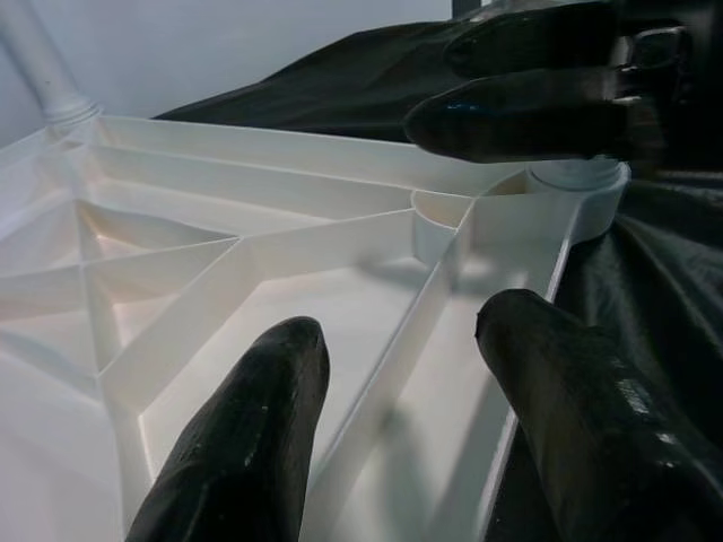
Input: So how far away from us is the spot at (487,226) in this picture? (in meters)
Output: Approx. 0.205m
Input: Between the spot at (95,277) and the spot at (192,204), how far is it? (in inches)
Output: Approx. 3.3in
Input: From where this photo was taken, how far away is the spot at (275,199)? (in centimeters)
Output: Approx. 26.3cm
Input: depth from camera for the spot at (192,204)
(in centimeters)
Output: Approx. 28.6cm
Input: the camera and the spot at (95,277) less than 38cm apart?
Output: Yes
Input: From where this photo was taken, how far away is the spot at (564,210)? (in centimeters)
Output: Approx. 19.0cm
